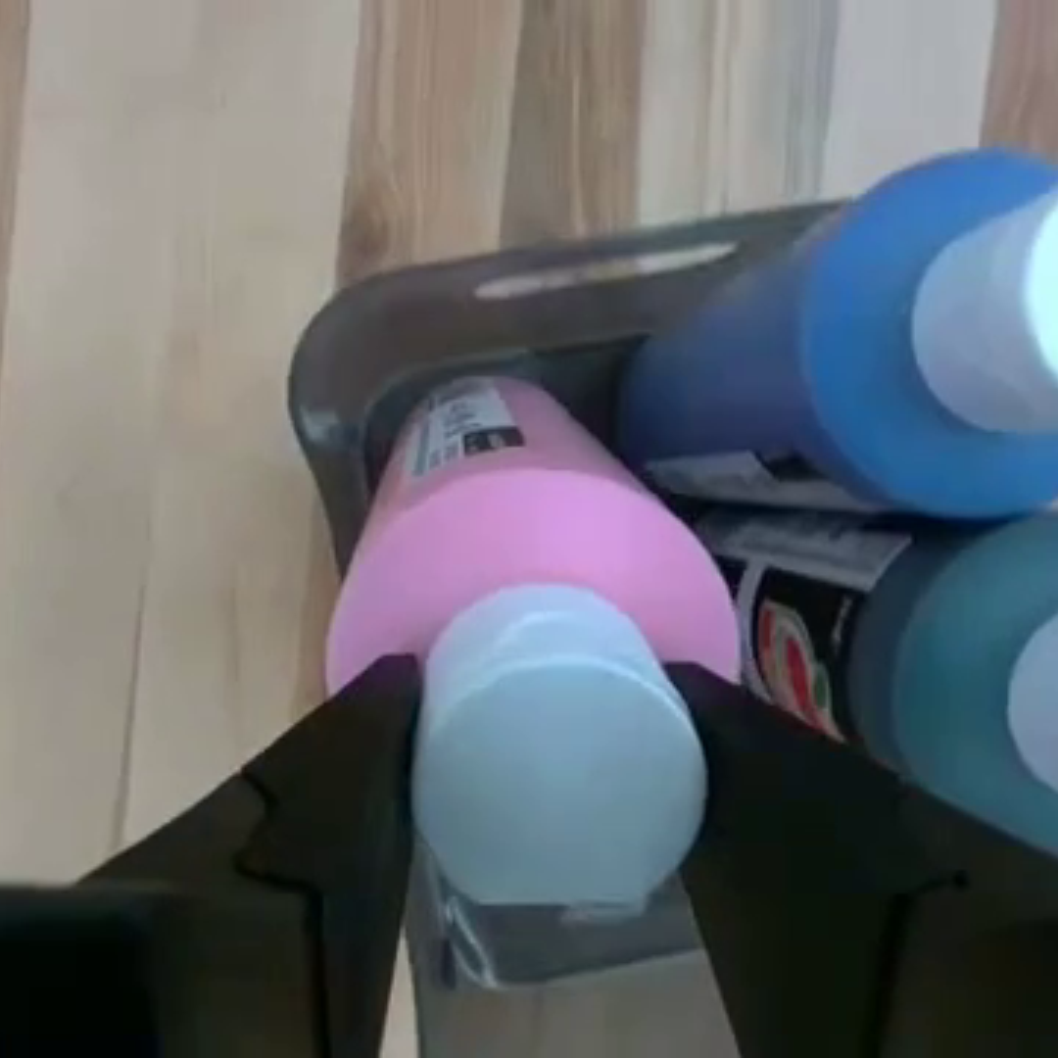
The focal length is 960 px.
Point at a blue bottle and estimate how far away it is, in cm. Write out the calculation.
Pixel: (918, 368)
Edges: (925, 509), (948, 157)
Span in the image = √((948 - 925)² + (509 - 157)²) = 353 px
True span ≈ 4.6 cm
Distance = focal length · true span / span in the image = 960 · 4.6 / 353 = 12.5 cm
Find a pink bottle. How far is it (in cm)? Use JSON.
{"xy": [533, 577], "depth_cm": 11.0}
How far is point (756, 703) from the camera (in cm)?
9.2
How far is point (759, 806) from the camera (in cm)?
7.8
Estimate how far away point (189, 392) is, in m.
0.258
